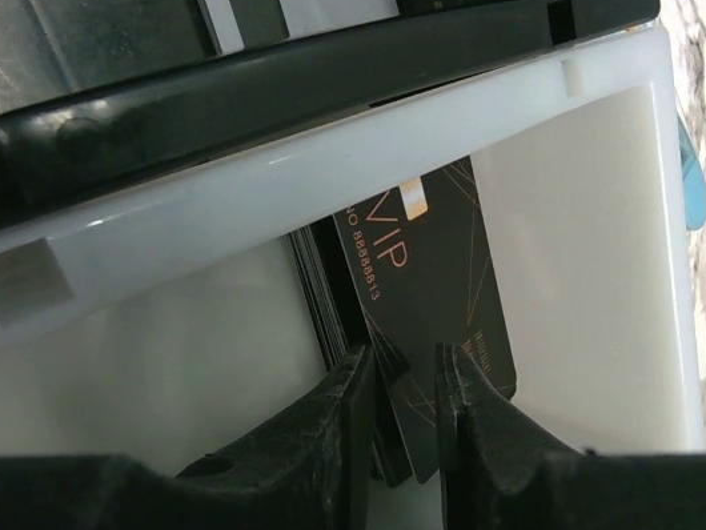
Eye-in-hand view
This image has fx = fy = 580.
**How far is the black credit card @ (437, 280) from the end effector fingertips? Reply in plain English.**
The distance separating the black credit card @ (437, 280) from the fingertips is 25 mm.

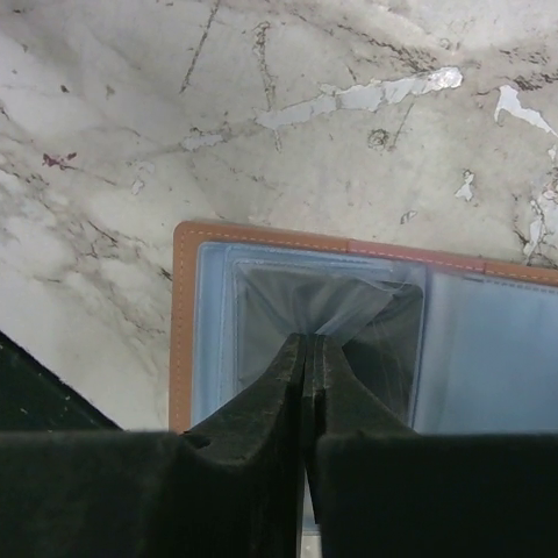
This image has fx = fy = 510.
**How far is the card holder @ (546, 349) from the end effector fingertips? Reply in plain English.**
The distance separating the card holder @ (546, 349) from the fingertips is 70 mm.

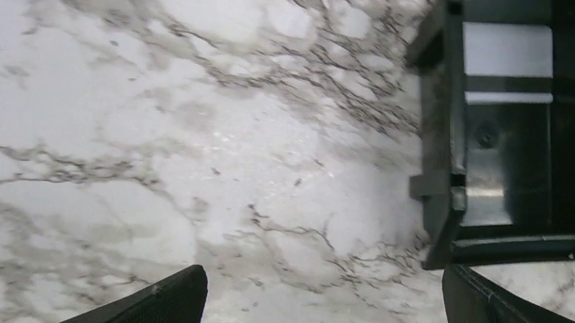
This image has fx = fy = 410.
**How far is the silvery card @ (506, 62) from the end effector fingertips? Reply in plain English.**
The distance separating the silvery card @ (506, 62) from the fingertips is 229 mm.

